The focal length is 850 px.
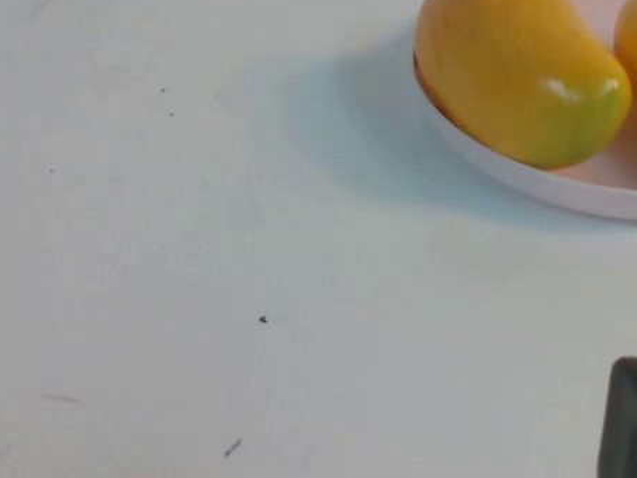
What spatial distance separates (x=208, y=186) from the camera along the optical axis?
0.341 meters

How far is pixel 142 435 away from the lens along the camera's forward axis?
0.841 feet

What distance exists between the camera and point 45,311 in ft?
0.967

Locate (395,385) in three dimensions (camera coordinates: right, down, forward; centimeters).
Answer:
(2.4, 4.6, 26.5)

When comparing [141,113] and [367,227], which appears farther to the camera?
[141,113]

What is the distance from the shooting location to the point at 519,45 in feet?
0.979

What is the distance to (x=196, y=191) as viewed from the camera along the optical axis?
0.339 m

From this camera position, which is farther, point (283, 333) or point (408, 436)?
point (283, 333)

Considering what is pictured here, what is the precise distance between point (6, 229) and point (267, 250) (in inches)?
3.94

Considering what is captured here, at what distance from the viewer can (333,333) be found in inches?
11.09

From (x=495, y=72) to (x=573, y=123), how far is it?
33 mm

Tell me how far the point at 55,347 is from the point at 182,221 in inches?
2.74

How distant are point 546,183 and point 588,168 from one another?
0.105ft

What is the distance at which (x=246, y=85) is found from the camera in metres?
0.395

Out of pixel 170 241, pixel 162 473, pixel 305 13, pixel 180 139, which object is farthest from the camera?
pixel 305 13

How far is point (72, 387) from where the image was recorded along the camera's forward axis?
270 mm

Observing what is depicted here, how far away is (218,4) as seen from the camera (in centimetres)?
45.1

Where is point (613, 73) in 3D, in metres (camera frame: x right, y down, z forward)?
(0.101, -0.057, 0.289)

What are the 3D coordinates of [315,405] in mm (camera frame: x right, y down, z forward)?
(-1, 51, 261)

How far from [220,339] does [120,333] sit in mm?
34

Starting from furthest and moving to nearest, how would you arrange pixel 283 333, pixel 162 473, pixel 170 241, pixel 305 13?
pixel 305 13 > pixel 170 241 > pixel 283 333 > pixel 162 473

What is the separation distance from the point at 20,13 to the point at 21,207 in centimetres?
16.0

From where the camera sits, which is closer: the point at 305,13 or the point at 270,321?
the point at 270,321
